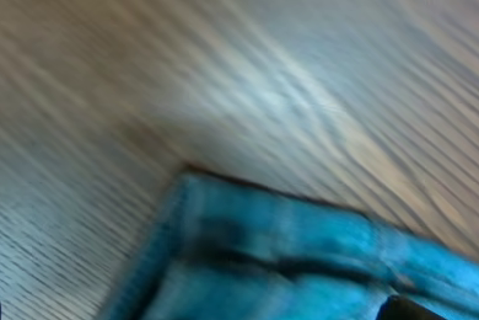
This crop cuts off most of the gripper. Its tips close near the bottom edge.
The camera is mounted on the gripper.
Query: How far left or right should I steer the arm to line up with the denim @ 264,273? No need to be exact. Use a full sentence.
Result: Seen from the wrist camera, the denim @ 264,273 is offset from the fingertips by 3 centimetres right.
Query: How much farther forward along the gripper's axis is the denim @ 264,273 than the fingertips? No need to be exact. Use a full sentence.
Result: To be level with the denim @ 264,273, the gripper must still advance 7 centimetres.
